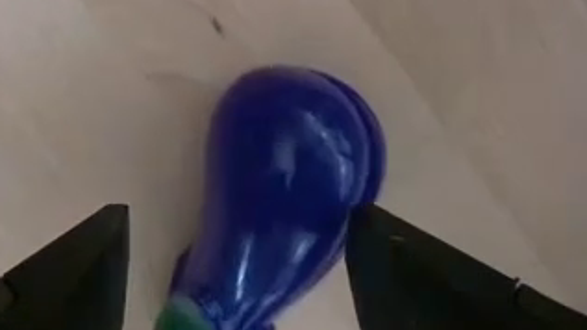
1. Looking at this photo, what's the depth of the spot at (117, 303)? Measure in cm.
8.5 centimetres.
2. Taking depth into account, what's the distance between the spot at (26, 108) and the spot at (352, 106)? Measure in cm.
7.1 centimetres.
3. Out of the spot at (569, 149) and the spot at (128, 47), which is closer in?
The spot at (128, 47).
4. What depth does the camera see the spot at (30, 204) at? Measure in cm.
13.2 centimetres.
